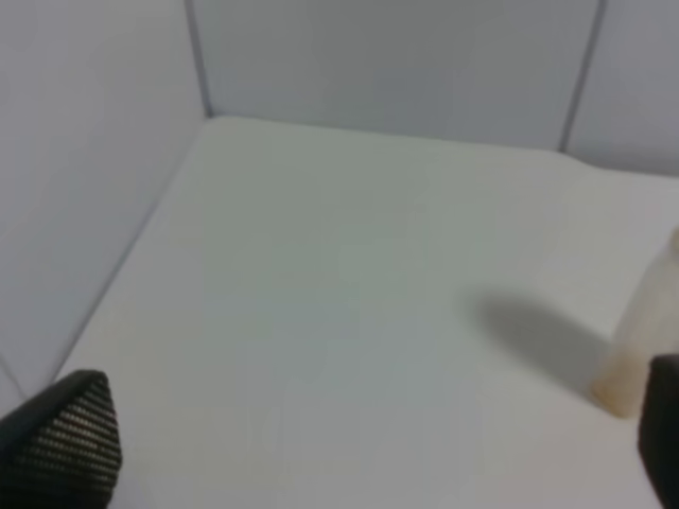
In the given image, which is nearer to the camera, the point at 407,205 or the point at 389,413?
the point at 389,413

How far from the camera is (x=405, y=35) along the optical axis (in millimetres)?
660

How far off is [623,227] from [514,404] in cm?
24.2

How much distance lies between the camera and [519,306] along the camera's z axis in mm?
528

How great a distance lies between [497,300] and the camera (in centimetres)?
53.3

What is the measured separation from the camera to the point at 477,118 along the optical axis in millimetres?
700

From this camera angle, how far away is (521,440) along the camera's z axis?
1.433ft

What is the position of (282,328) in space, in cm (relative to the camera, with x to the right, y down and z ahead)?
(-4.4, 6.1, 50.5)

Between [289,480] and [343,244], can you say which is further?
[343,244]

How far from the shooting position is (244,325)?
50.7 centimetres

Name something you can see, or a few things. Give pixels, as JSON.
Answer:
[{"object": "bottle", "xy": [647, 334]}]

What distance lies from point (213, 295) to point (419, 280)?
0.566 feet

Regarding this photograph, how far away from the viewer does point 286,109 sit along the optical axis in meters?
0.73

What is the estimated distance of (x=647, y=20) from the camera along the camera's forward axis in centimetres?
61.4

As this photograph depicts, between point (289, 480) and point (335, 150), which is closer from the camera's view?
point (289, 480)

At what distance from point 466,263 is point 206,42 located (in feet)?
1.22

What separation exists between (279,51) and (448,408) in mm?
426

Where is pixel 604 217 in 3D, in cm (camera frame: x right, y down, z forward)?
(25.2, -3.1, 61.5)
